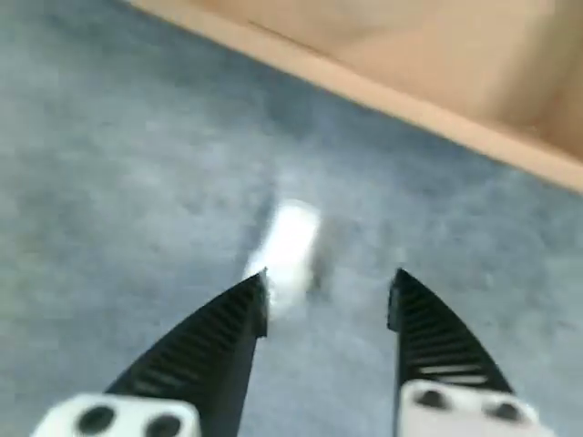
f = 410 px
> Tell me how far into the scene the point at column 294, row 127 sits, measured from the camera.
142 millimetres
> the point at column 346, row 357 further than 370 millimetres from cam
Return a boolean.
false
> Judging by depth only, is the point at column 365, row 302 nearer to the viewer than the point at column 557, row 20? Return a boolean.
false
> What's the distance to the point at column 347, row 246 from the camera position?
156 millimetres
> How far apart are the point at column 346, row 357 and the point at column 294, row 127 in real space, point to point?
99 millimetres
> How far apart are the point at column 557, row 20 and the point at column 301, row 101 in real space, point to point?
79 millimetres
